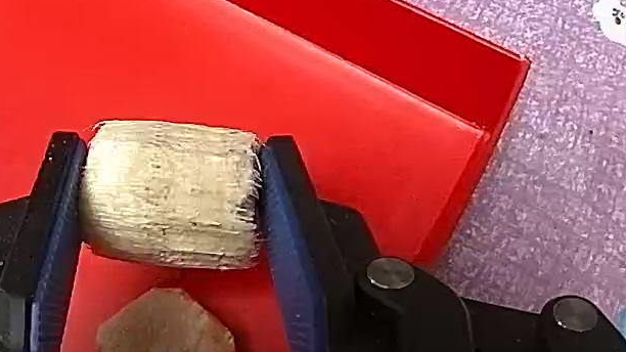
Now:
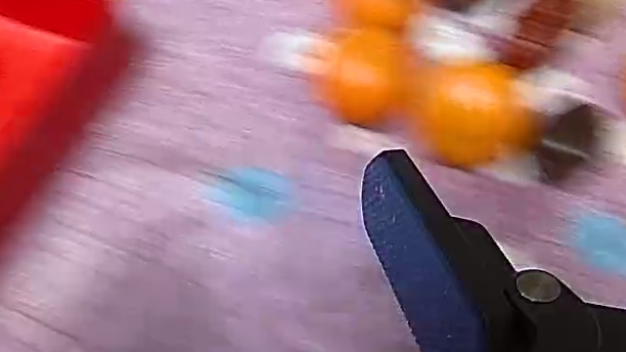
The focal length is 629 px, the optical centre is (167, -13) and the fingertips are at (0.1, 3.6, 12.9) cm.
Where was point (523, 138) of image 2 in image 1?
out of view
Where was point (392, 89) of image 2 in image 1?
out of view
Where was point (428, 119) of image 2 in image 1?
out of view
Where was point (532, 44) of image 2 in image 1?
out of view
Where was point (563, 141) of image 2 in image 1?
out of view
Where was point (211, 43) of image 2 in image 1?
[575, 121]
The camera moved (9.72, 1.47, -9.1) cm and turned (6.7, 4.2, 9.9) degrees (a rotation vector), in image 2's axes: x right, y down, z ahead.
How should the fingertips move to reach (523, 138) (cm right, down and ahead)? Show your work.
Same point in image 1: out of view, so can't triangulate
Depth by eye ≈ 16.7 cm
Right of the camera ≈ 10.9 cm
Down from the camera ≈ 4.6 cm
From the fingertips = (right, down, depth) − fingertips = (10.9, 4.6, 16.7) − (0.1, 3.6, 12.9) = (10.8, 1.0, 3.8) cm
Between the fingers? no
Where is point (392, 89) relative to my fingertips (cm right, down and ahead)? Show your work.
Same point in image 1: out of view, so can't triangulate
Depth by eye ≈ 19.1 cm
Right of the camera ≈ 7.2 cm
Down from the camera ≈ 3.3 cm
From the fingertips = (right, down, depth) − fingertips = (7.2, 3.3, 19.1) − (0.1, 3.6, 12.9) = (7.1, -0.3, 6.2) cm
Between the fingers? no
